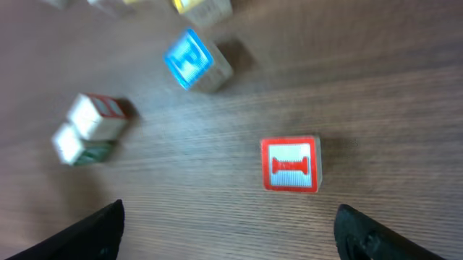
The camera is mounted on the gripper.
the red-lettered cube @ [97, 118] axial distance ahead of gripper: 11.2 centimetres
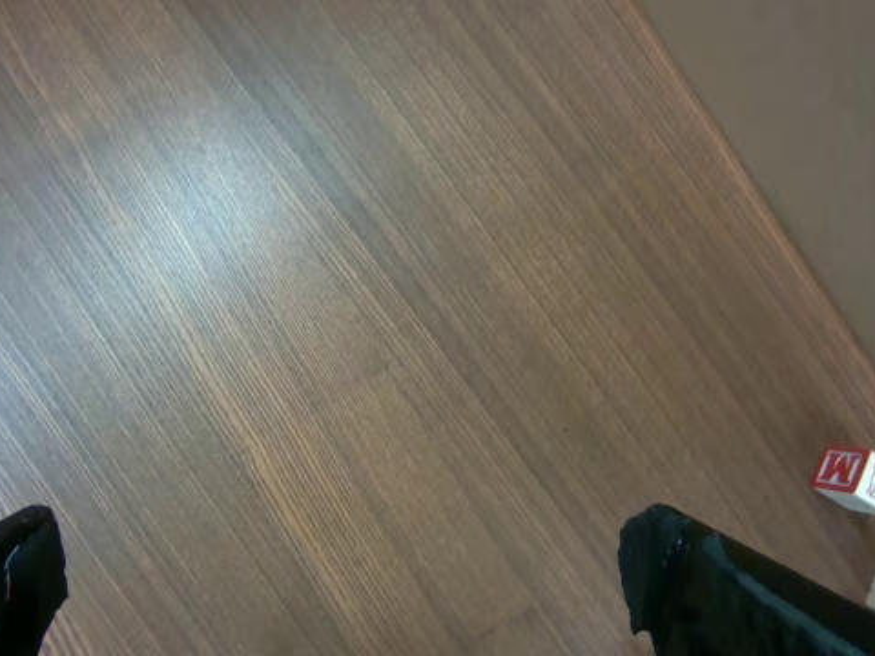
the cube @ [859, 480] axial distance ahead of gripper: 20.3 centimetres
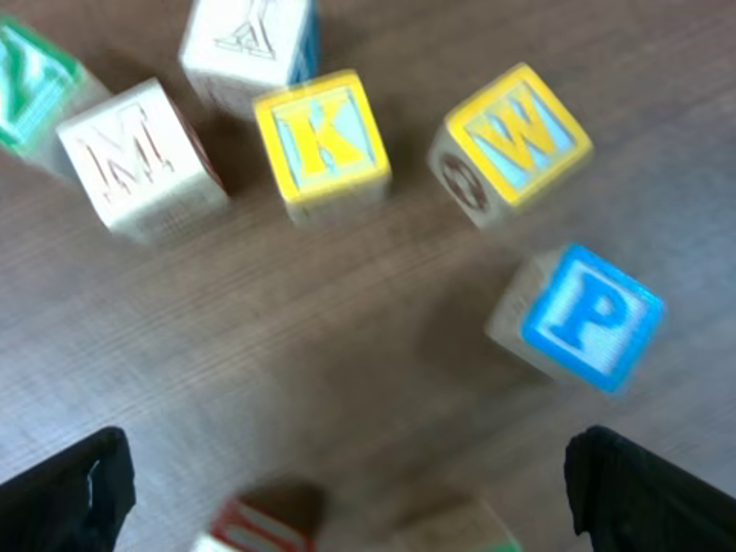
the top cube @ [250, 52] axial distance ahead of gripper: 7.6 centimetres
